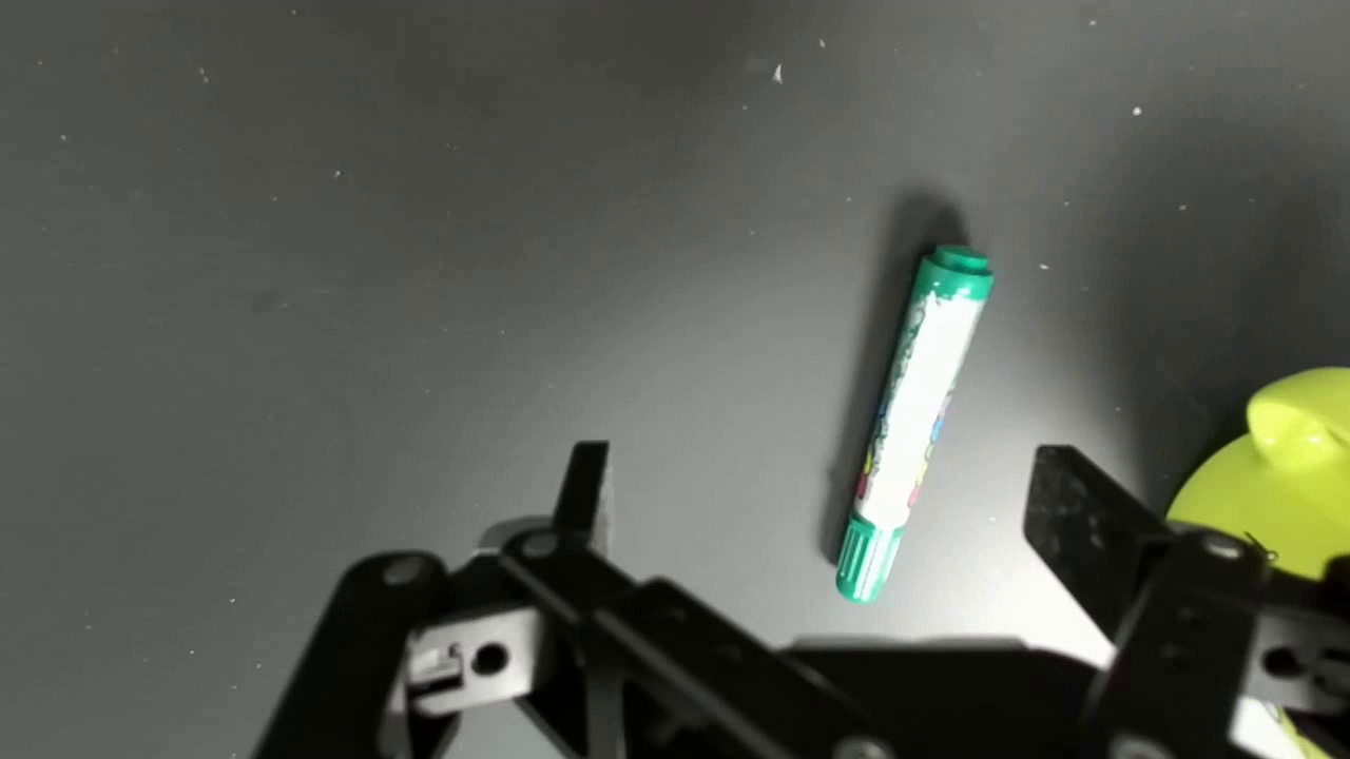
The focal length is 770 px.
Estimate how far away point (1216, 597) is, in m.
0.097
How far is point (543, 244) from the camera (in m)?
0.230
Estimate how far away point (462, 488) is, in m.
0.267
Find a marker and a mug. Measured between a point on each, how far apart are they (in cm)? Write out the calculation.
Marker: at (915, 406), depth ≈ 22.3 cm
Mug: at (1249, 501), depth ≈ 21.8 cm
Offset in the image plane ≈ 9.6 cm
Depth offset = 22.3 - 21.8 = 0.5 cm
Total distance = sqrt(offset in the image plane^2 + depth offset^2) = sqrt(9.6^2 + 0.5^2) = 9.6 cm
